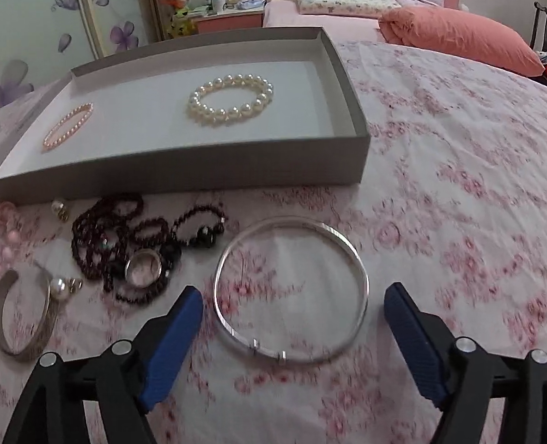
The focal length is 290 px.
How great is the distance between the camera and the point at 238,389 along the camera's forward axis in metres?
0.10

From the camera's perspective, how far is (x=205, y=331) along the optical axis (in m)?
0.11

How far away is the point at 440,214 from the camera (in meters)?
0.14

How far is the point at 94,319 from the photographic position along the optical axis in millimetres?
117

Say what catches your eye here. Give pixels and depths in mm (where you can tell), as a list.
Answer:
- white pearl bracelet (229,99)
- pink pearl bracelet (67,126)
- pearl earring (59,283): 119 mm
- grey tray (183,177): 148 mm
- thin silver bangle (289,288)
- wide silver cuff (20,316)

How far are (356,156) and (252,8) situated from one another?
1.91 metres

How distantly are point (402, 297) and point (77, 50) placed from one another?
1.63 m

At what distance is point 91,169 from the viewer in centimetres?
14.0

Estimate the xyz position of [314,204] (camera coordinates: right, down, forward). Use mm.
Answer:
(21, -9, 149)

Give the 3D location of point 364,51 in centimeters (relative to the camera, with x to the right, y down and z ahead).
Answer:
(10.4, -20.2, 28.0)

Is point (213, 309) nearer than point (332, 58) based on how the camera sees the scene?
Yes

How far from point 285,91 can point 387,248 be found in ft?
0.51

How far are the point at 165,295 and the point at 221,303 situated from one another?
2.8 cm

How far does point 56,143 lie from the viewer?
20.8 centimetres

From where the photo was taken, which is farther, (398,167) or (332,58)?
(332,58)

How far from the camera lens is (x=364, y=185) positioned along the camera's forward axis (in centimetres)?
15.5

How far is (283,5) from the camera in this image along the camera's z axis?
56.94 inches

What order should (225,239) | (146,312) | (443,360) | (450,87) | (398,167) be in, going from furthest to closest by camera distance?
(450,87)
(398,167)
(225,239)
(146,312)
(443,360)
